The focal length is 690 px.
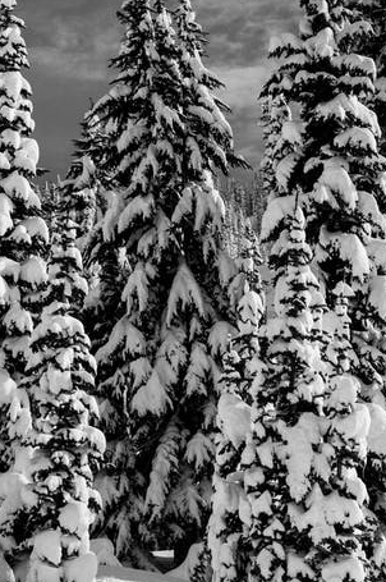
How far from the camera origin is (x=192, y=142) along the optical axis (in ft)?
69.7

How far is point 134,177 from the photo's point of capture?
20674 millimetres

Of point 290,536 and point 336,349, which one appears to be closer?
point 290,536

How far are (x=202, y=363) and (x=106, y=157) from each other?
7.66m

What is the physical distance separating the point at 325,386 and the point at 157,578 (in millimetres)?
8202

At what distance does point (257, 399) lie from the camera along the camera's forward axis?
10.3 m

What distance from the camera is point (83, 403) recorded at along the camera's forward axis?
14.7 m

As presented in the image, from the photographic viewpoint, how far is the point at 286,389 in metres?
10.3

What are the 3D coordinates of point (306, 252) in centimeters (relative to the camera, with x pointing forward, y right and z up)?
(1124, 186, 63)

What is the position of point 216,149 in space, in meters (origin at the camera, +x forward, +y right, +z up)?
(21.83, 0.75, 4.48)

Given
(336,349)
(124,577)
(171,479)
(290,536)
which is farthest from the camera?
(171,479)

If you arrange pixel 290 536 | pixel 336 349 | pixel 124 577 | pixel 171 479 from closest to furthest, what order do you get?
pixel 290 536, pixel 336 349, pixel 124 577, pixel 171 479

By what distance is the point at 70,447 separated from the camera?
1421 cm

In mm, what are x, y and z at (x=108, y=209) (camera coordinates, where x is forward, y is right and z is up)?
(21479, -2610, 2518)

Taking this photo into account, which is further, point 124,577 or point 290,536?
point 124,577

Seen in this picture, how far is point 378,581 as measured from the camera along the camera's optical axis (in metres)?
12.0

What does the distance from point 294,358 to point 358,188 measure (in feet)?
23.6

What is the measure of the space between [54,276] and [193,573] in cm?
826

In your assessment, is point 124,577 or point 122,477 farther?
point 122,477

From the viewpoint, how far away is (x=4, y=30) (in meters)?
18.5

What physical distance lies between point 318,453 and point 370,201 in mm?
7308

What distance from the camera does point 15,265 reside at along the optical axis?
1747 cm

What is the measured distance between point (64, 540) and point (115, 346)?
23.2 ft
